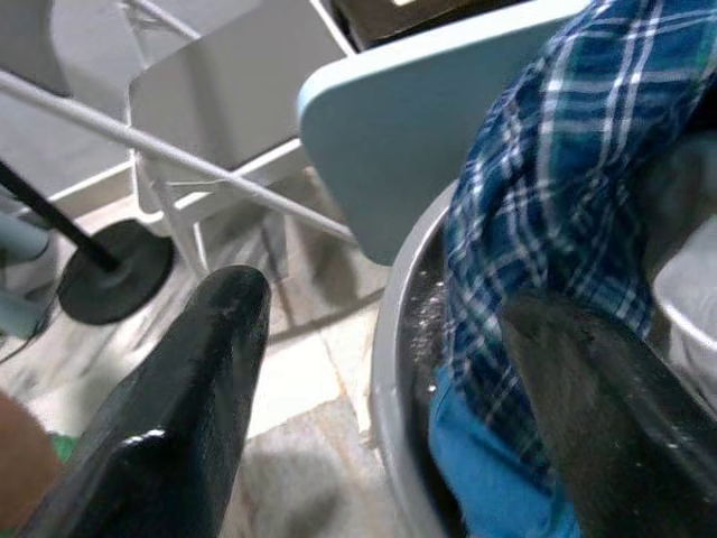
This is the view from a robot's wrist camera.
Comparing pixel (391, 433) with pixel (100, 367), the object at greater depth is pixel (100, 367).
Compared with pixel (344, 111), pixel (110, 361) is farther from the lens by 71.6cm.
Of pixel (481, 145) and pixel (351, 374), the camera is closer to pixel (481, 145).
